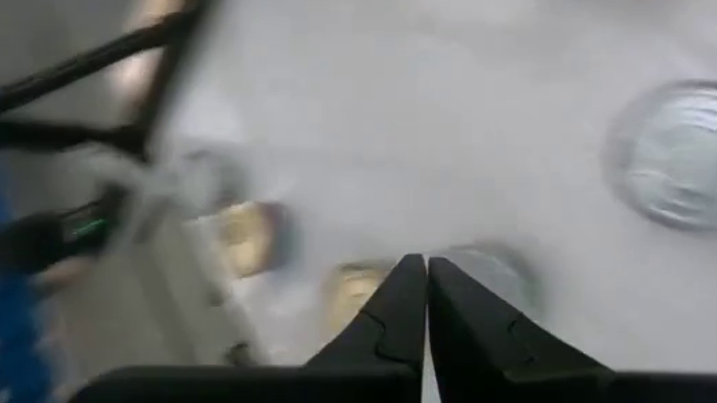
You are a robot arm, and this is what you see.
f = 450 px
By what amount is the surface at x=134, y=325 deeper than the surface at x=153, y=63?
2134 millimeters
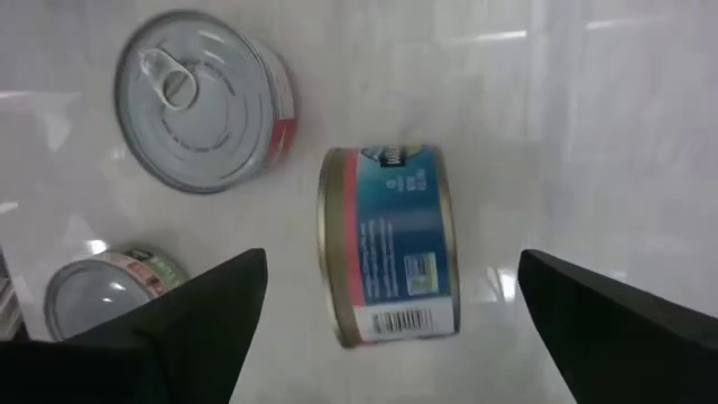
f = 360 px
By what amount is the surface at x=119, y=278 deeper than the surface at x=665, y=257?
38 millimeters
